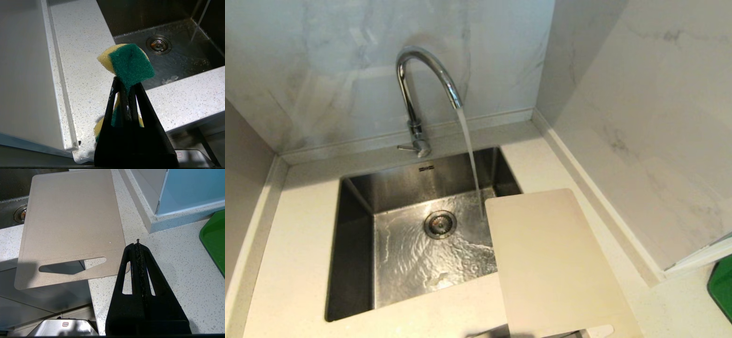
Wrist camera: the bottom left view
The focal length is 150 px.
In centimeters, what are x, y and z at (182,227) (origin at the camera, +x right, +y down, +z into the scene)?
(17.3, -6.3, 36.2)

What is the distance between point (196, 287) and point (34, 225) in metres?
0.409

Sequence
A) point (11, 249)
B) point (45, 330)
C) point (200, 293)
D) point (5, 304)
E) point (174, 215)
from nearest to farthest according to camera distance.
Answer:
point (200, 293) < point (174, 215) < point (11, 249) < point (5, 304) < point (45, 330)

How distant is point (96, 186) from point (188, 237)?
11.53 inches

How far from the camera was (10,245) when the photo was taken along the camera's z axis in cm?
38.3

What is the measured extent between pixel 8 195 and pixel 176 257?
0.812 meters

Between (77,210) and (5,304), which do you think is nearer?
(77,210)

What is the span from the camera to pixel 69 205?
1.377 feet

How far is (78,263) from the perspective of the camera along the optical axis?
0.347 metres

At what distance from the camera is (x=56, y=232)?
382 millimetres

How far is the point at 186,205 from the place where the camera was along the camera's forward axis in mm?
325

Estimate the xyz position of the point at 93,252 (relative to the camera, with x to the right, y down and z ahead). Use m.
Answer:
(-0.042, -0.003, 0.347)

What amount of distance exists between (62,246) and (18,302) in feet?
1.457

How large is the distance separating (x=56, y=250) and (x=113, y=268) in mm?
143

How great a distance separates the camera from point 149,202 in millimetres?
333

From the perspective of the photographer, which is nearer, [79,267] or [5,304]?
[79,267]

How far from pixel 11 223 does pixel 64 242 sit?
1.620 ft

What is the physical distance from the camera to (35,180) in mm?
483

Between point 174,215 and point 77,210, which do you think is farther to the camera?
point 77,210

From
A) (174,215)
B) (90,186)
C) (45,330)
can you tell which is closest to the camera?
(174,215)

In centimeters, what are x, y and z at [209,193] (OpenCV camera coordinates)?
(20.9, -12.8, 30.9)

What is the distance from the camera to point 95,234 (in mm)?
369

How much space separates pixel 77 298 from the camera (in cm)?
82.4
